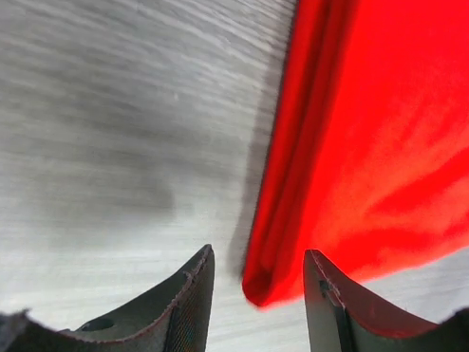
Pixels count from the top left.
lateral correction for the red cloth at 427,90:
Right by 7.9 cm.
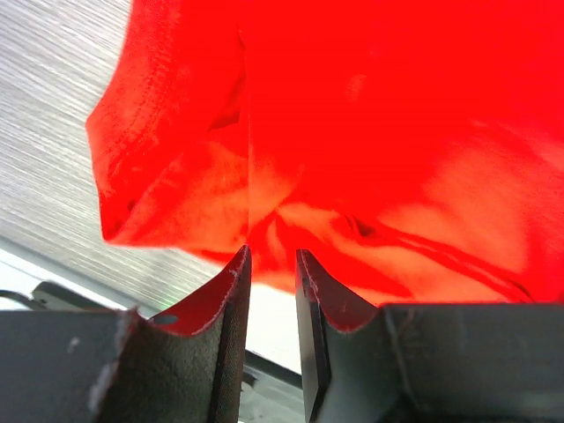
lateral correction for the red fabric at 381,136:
Right by 4.7 cm.
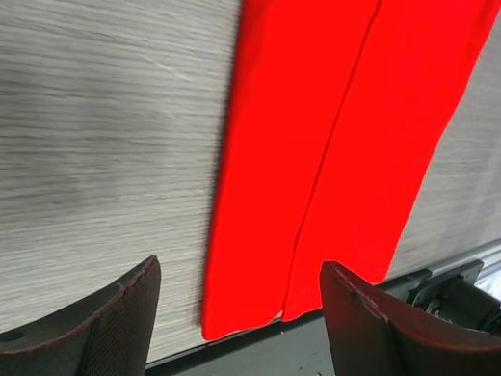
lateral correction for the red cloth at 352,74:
Right by 6.2 cm.
